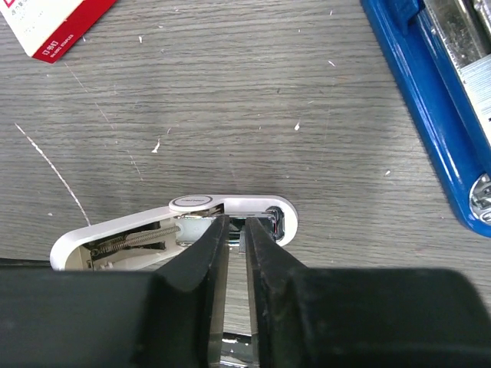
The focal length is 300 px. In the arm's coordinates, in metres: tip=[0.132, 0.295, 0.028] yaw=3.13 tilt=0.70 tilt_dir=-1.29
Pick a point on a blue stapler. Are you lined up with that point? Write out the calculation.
Blue stapler: at (435, 41)
Where the gripper would land if it went straight down: (239, 220)
Gap right in the picture ≈ 0.077 m
Gap up in the picture ≈ 0.078 m
Picture right, in the arm's axes = (cos(yaw), sin(yaw)) = (cos(3.13), sin(3.13)) = (-1.000, 0.012)
Picture up, in the arm's axes = (-sin(yaw), cos(yaw)) = (-0.012, -1.000)
Move = gap right × picture right + gap up × picture up = 0.077 × (-1.000, 0.012) + 0.078 × (-0.012, -1.000) = (-0.078, -0.077) m
Goal = tip + move = (0.132, 0.295) + (-0.078, -0.077) = (0.054, 0.218) m
Distance to move = √((-0.078)² + (-0.077)²) = 0.110 m
Lined up (within 0.02 m)? 0.110 ≥ 0.02, so no
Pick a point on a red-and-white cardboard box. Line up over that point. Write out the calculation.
Red-and-white cardboard box: at (47, 27)
Where the gripper would land if it went straight down: (239, 220)
Gap right in the picture ≈ -0.098 m
Gap up in the picture ≈ 0.097 m
Picture right, in the arm's axes = (cos(yaw), sin(yaw)) = (cos(3.13), sin(3.13)) = (-1.000, 0.012)
Picture up, in the arm's axes = (-sin(yaw), cos(yaw)) = (-0.012, -1.000)
Move = gap right × picture right + gap up × picture up = -0.098 × (-1.000, 0.012) + 0.097 × (-0.012, -1.000) = (0.097, -0.098) m
Goal = tip + move = (0.132, 0.295) + (0.097, -0.098) = (0.229, 0.197) m
Distance to move = √(0.097² + (-0.098)²) = 0.138 m
Lined up before moving (within 0.02 m)? 0.138 ≥ 0.02, so no
